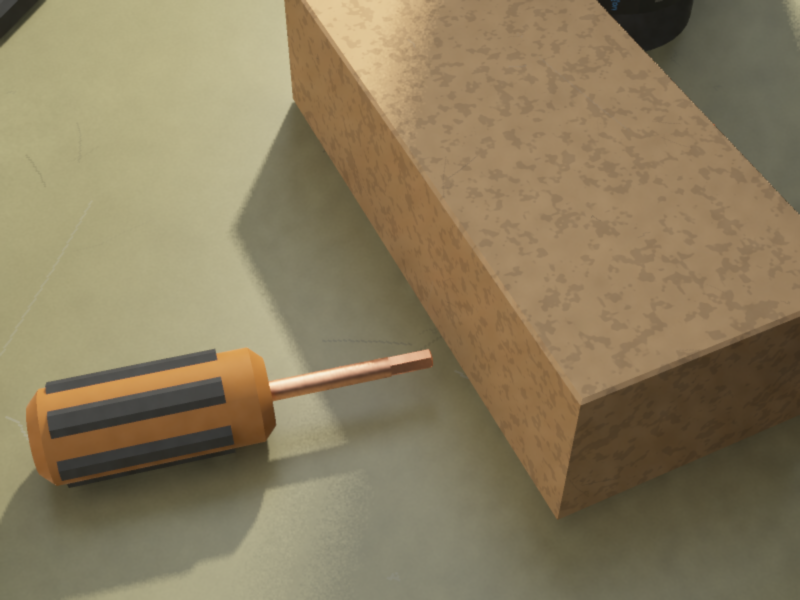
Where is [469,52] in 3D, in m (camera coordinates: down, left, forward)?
(-0.061, -0.017, 0.298)

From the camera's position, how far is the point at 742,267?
253mm

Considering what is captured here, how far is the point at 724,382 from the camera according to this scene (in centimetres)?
25.2

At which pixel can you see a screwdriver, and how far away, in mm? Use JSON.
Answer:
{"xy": [172, 411], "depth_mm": 259}

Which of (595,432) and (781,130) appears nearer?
(595,432)

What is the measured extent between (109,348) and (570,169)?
12.0 centimetres

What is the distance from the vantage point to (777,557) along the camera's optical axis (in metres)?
0.260

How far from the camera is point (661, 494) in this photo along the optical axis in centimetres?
27.0

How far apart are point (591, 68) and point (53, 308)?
147mm

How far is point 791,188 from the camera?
0.332m

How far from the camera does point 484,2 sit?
31.1 centimetres

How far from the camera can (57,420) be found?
0.255 meters

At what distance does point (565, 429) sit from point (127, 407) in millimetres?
93

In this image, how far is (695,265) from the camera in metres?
0.253

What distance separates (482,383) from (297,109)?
0.115 metres

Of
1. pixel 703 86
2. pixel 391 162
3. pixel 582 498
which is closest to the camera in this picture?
pixel 582 498

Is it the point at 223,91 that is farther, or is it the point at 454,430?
the point at 223,91

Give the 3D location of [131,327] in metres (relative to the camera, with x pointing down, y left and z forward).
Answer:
(0.007, 0.067, 0.300)
